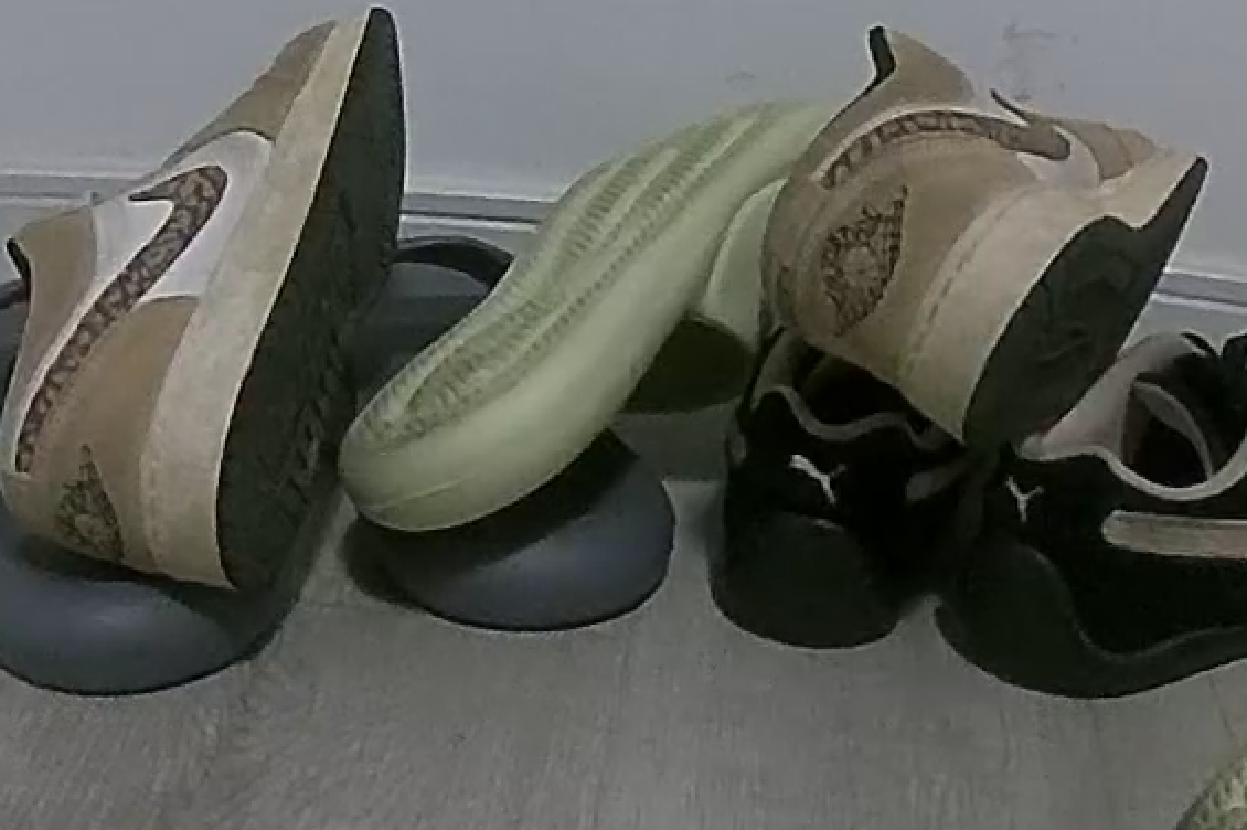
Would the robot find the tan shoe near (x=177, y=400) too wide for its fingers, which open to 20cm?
no
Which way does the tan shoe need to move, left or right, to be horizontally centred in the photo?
right
